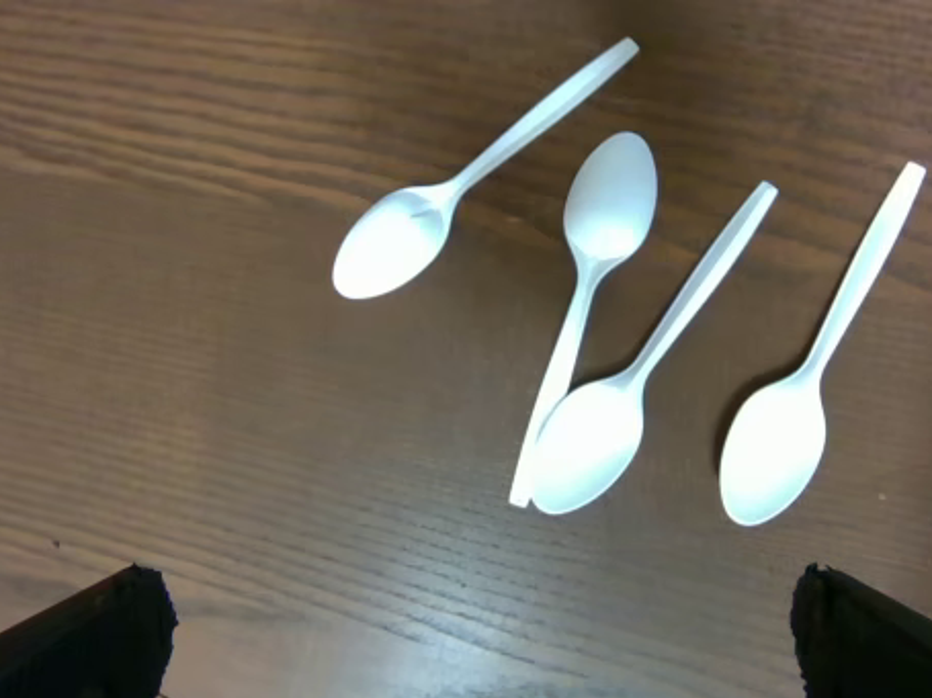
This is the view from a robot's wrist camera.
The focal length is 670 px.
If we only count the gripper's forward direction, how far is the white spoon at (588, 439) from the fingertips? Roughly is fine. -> Along the gripper's pointing direction, the white spoon at (588, 439) lies ahead of the fingertips by 17 centimeters.
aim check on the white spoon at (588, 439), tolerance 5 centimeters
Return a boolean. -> False
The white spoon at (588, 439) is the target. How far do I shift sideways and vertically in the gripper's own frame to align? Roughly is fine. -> Aligning the claw with the white spoon at (588, 439) in the tool frame takes 5 centimeters right and 8 centimeters down.
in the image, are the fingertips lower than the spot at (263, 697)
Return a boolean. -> False.
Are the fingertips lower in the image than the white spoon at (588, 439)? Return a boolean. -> True.
